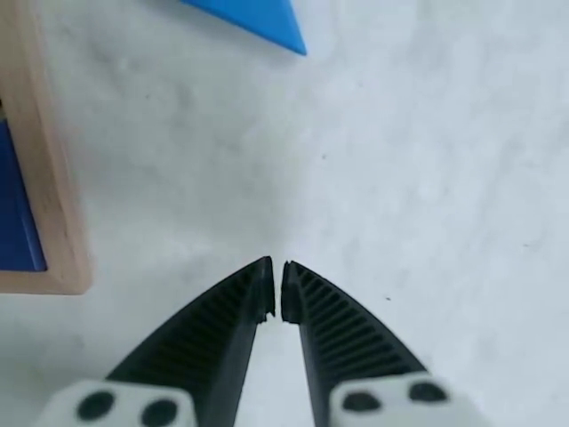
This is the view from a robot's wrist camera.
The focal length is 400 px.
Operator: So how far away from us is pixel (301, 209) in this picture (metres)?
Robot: 0.128 metres
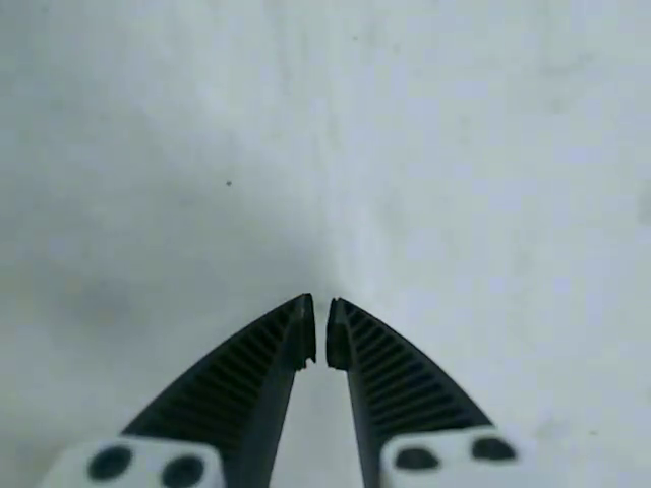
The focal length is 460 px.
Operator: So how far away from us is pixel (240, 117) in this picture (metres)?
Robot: 0.116 metres
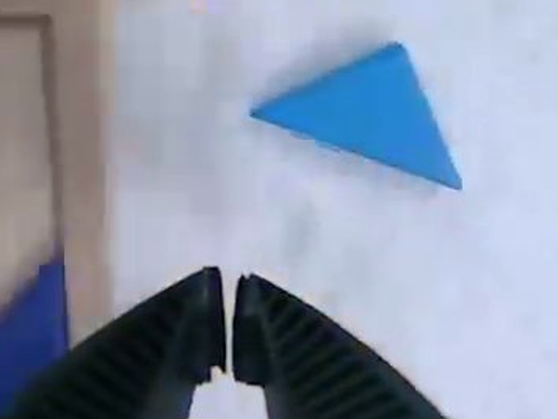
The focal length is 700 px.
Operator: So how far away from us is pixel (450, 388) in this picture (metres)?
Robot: 0.170 metres
